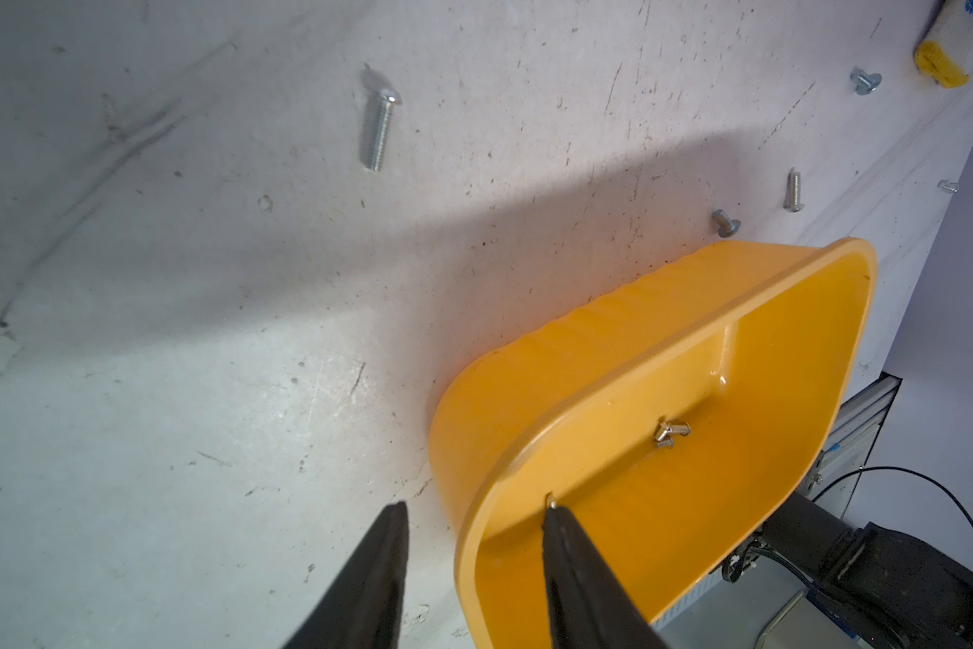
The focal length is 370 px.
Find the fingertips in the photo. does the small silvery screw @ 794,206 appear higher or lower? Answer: In the photo, the small silvery screw @ 794,206 appears higher than the fingertips.
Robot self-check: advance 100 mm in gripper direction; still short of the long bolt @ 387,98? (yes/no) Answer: no
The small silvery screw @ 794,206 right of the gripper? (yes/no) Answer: yes
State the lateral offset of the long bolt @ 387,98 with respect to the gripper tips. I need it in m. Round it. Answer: Should be 0.03 m left.
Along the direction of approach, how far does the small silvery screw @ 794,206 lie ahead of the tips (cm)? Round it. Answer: The small silvery screw @ 794,206 is 18 cm ahead.
